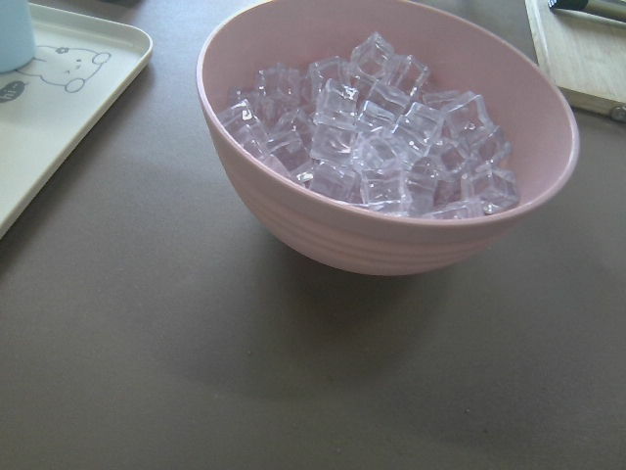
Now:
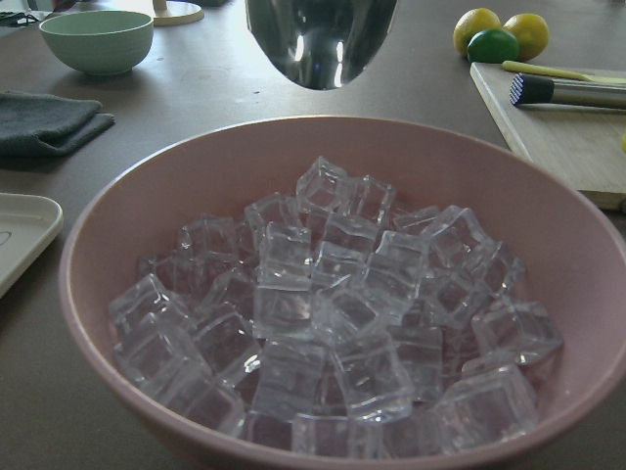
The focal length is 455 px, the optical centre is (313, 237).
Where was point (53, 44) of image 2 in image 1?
out of view
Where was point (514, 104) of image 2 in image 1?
[551, 7]
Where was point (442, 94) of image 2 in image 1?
out of view
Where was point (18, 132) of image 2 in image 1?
out of view
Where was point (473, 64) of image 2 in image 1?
out of view
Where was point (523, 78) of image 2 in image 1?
out of view
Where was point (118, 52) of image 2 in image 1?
out of view
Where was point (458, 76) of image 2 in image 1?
out of view
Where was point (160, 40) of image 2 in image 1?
out of view
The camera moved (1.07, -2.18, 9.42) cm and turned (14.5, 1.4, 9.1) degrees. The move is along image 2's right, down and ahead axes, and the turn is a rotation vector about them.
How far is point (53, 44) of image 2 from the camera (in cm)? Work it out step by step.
Match in image 1: out of view, so can't triangulate
Depth by eye ≈ 54.3 cm
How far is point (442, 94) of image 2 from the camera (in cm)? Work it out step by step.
Match in image 1: out of view, so can't triangulate
Depth by eye ≈ 55.6 cm
